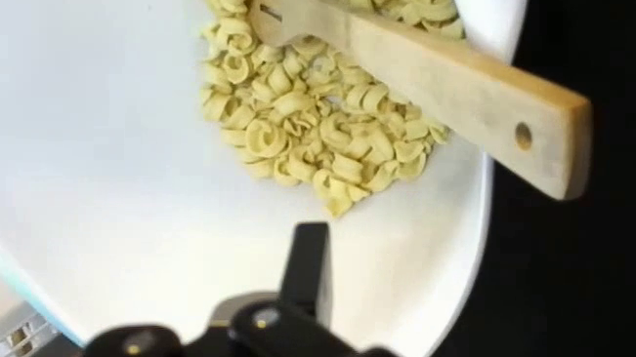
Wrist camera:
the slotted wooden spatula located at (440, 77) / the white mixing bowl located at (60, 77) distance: 23.7 centimeters
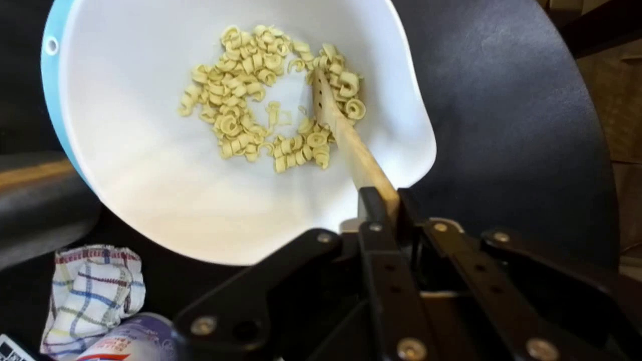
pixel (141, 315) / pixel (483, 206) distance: 47.0 centimeters
